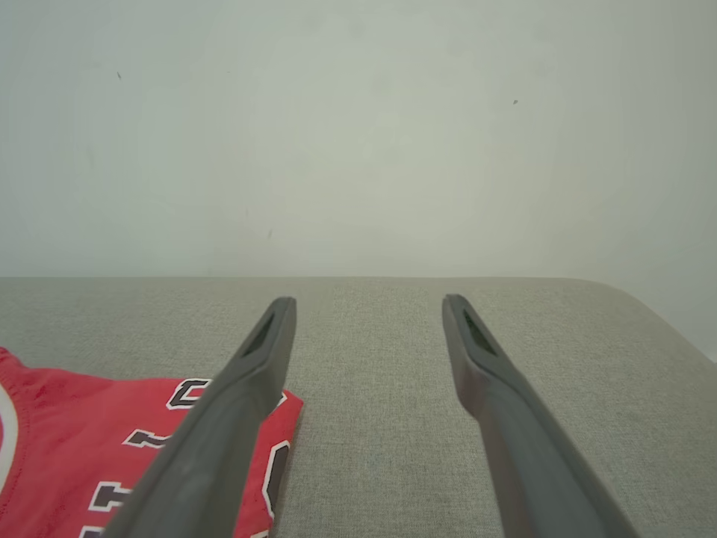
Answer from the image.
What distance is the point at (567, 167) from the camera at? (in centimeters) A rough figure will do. 55
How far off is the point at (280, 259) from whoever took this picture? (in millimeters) 649
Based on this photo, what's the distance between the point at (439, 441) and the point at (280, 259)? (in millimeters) 477
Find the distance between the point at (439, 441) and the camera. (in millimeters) 230
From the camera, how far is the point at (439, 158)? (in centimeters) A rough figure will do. 56
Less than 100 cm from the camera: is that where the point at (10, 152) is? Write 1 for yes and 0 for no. 1
